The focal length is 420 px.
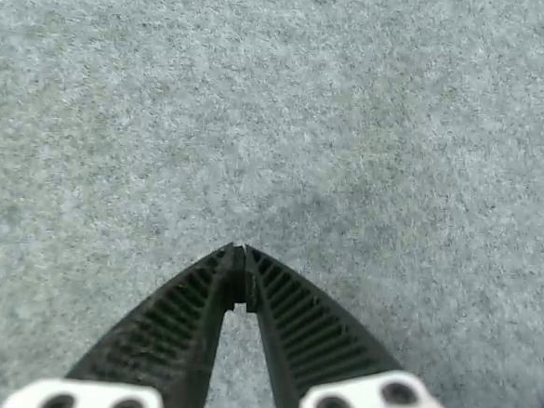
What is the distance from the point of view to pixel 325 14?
148mm

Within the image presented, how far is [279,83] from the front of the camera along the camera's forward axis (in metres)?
0.139

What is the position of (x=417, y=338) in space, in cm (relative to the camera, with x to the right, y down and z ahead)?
(4.4, 4.1, 12.8)

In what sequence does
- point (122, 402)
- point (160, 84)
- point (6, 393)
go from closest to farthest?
point (122, 402) → point (6, 393) → point (160, 84)

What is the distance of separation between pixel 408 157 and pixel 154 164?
8.2 centimetres

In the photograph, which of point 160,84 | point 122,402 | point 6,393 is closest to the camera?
point 122,402

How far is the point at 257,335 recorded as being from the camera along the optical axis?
0.120 m

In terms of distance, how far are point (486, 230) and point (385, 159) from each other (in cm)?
4.1

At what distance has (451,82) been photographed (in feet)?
0.491

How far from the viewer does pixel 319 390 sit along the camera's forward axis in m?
0.076

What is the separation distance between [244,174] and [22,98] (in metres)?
0.070

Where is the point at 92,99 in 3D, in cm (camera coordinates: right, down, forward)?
(-5.5, -3.2, 13.0)

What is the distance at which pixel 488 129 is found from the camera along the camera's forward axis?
147mm

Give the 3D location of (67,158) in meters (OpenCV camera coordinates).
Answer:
(-0.060, -0.013, 0.125)

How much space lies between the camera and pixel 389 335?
127mm

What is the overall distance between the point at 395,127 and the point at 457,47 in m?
0.041

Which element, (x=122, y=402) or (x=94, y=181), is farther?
(x=94, y=181)

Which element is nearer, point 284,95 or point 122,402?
point 122,402

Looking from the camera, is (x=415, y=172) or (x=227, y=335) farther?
(x=415, y=172)

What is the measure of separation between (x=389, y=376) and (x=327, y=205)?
0.062 metres

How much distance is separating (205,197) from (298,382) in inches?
2.49

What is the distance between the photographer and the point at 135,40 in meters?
0.136

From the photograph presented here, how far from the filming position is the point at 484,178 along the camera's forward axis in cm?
14.3
